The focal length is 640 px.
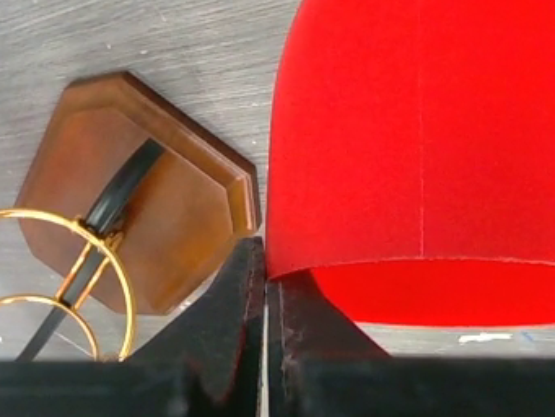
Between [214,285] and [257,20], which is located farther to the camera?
[257,20]

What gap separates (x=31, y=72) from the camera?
0.374m

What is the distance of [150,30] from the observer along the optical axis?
321 mm

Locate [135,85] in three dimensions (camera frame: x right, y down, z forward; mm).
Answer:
(-77, -67, 346)

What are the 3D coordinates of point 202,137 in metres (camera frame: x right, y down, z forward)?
(-0.041, -0.039, 0.351)

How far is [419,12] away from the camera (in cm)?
11.0

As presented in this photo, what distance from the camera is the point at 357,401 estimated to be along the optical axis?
0.034 meters

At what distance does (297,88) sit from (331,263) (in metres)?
0.038

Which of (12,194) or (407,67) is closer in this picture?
(407,67)

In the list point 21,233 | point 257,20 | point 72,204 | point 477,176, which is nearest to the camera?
point 477,176

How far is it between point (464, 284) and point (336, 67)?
0.072 meters

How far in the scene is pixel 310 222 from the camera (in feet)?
0.362

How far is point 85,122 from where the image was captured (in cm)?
36.5

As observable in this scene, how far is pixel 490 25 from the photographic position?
10.7cm

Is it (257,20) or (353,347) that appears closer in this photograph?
(353,347)

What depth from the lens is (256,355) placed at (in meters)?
0.087

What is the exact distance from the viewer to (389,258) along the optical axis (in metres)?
0.099

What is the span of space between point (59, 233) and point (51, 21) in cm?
16.5

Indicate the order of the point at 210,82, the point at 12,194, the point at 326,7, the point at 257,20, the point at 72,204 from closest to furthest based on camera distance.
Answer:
the point at 326,7 → the point at 257,20 → the point at 210,82 → the point at 72,204 → the point at 12,194

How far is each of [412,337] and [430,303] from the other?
0.267 meters

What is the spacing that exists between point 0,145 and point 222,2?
22.3cm

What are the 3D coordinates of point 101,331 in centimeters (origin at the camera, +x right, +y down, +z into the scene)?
(-15.5, 10.8, 56.9)

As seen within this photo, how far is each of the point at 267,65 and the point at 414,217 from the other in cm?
22.4
